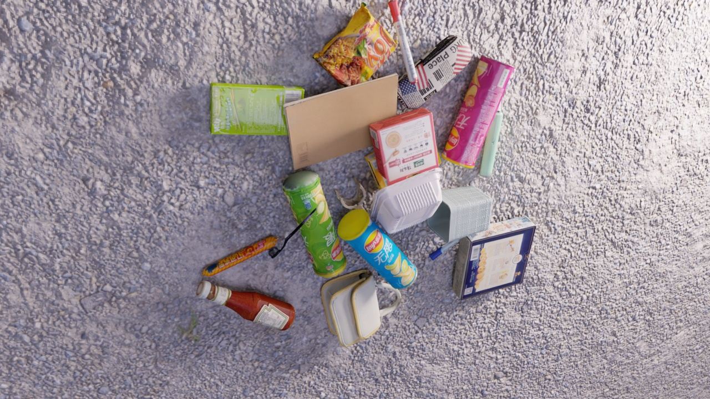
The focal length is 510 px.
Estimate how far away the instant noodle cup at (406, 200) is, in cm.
99.1
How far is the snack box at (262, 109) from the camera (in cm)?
87.2
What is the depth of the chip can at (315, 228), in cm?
98.7
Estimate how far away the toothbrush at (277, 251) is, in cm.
96.3
